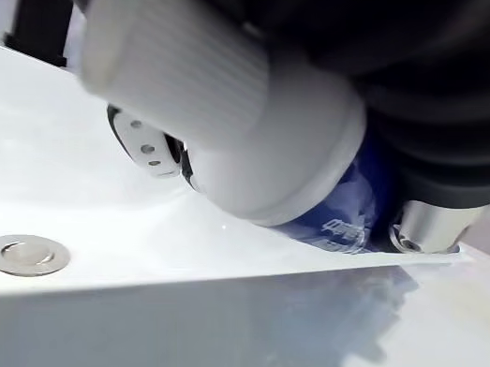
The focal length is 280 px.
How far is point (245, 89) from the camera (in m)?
0.063
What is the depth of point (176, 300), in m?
0.166
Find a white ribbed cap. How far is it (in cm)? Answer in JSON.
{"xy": [247, 125], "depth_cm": 6.8}
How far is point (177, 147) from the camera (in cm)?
10.8
